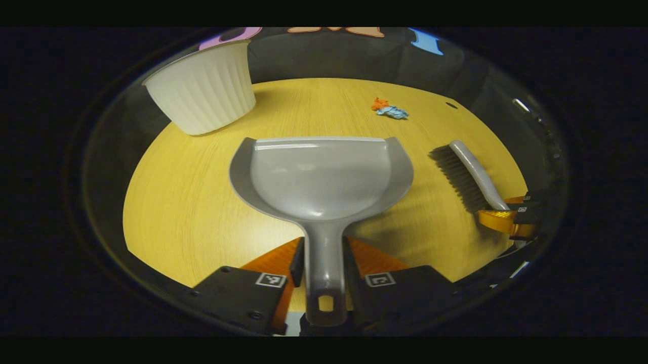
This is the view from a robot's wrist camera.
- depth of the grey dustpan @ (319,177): 191 millimeters
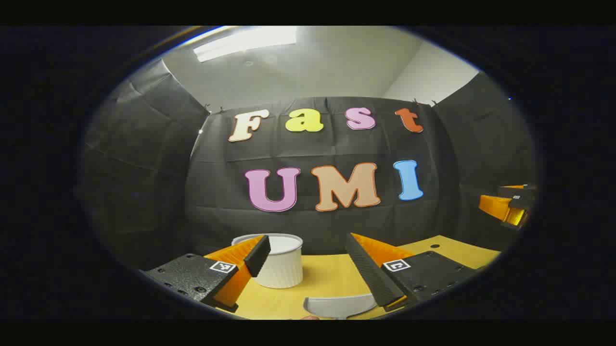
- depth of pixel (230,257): 83 millimeters
